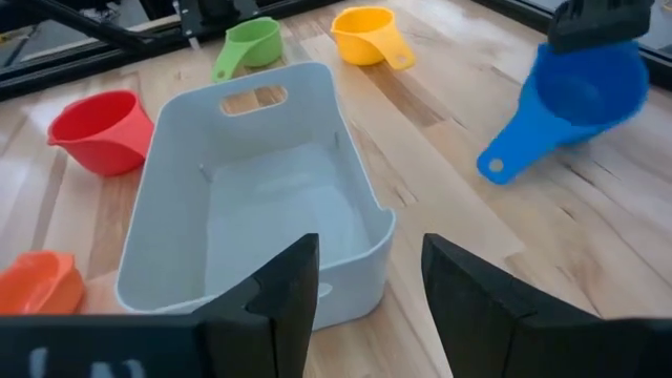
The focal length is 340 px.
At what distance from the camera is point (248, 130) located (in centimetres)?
30.9

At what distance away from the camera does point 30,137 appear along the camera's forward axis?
0.427 m

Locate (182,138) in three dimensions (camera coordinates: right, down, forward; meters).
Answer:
(-0.134, -0.045, 0.280)

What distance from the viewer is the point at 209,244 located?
272 mm

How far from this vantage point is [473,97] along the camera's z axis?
0.359 m

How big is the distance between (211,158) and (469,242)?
0.236 meters

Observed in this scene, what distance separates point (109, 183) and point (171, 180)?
149 mm

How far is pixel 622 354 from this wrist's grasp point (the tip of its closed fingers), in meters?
0.074

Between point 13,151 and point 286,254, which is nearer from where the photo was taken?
point 286,254

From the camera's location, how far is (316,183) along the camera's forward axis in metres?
0.300

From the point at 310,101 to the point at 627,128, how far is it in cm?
28.2

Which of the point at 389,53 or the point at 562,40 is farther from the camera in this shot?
the point at 389,53

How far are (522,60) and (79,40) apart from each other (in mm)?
728

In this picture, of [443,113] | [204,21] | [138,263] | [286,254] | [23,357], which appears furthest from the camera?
[204,21]

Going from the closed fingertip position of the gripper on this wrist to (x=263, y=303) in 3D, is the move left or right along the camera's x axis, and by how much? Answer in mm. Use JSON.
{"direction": "left", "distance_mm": 25}

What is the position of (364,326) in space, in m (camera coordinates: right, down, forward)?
(0.014, 0.084, 0.214)

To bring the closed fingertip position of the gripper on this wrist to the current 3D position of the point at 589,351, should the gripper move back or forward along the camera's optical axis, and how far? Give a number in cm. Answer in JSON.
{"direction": "back", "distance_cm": 6.6}

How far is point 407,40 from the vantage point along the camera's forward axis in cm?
46.5

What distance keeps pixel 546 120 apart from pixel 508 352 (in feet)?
0.760

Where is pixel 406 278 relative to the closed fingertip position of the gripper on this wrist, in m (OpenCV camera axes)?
(0.033, 0.040, 0.122)

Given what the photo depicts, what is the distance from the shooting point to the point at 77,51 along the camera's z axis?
1.793 ft

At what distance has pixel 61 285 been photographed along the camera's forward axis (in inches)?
9.14

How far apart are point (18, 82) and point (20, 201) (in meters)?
0.283

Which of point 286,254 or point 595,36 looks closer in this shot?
point 286,254

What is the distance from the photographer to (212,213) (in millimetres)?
293

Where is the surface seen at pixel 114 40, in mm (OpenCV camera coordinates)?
(-352, -235, 517)

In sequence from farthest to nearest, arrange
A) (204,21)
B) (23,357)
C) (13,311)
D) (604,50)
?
1. (204,21)
2. (604,50)
3. (13,311)
4. (23,357)
